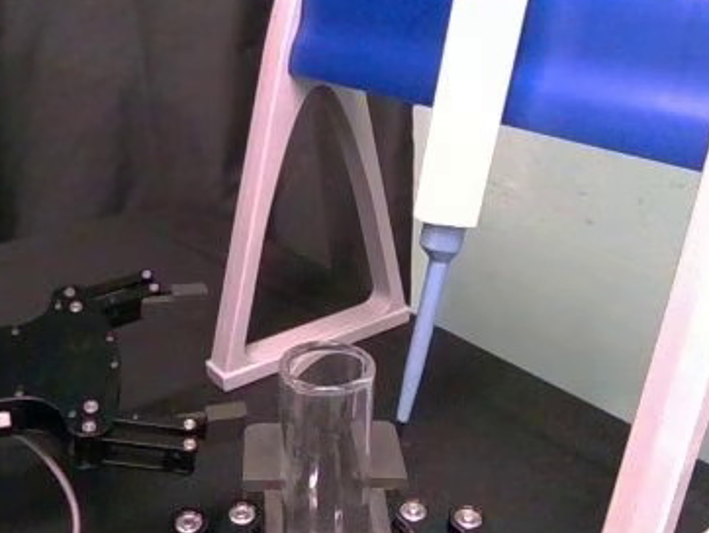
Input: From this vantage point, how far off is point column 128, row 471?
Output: 17.6 inches
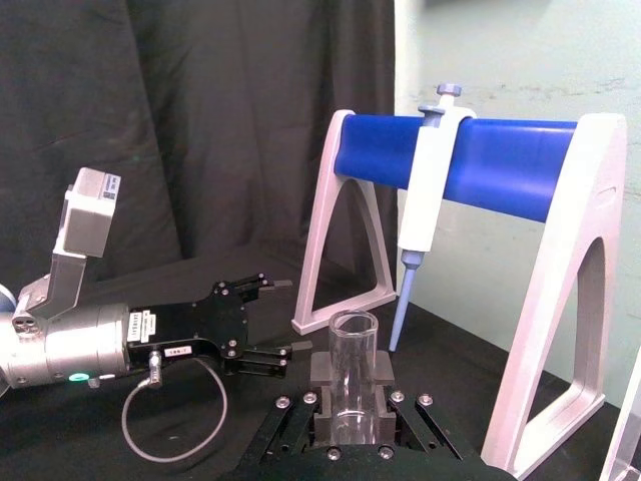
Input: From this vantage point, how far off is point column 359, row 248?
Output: 38.0 inches
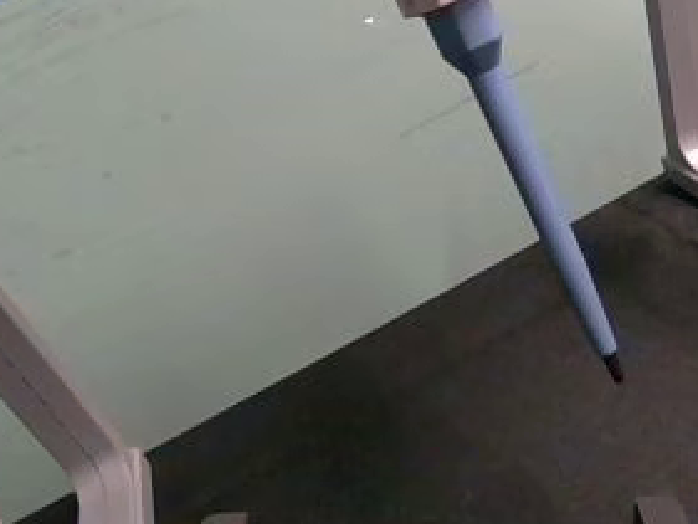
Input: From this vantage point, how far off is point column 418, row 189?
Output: 29.8 inches
